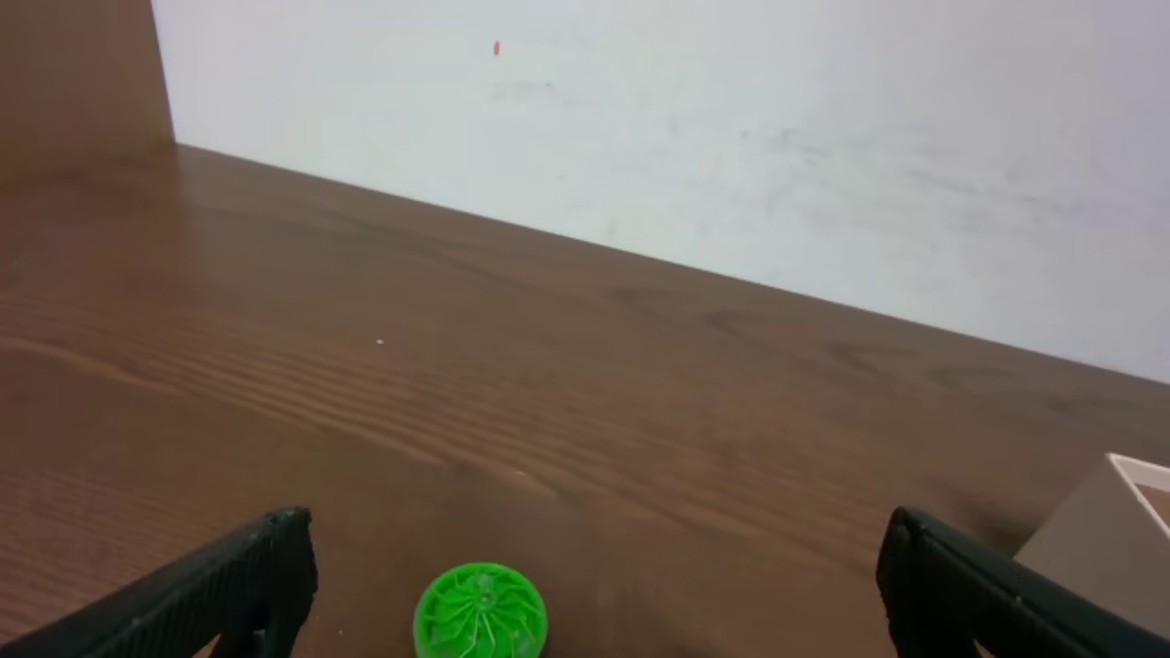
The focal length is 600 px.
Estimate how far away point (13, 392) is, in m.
0.311
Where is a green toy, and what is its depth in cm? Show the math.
Position in the image: (481, 618)
Edge pixels: (415, 610), (545, 610)
Size in pixels = 545 - 415 = 130 px
Physical size ≈ 5.0 cm
Distance from the camera = focal length · physical size / size in pixels = 600 · 5.0 / 130 = 23.1 cm
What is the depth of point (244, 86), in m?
0.597
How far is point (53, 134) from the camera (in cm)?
52.1
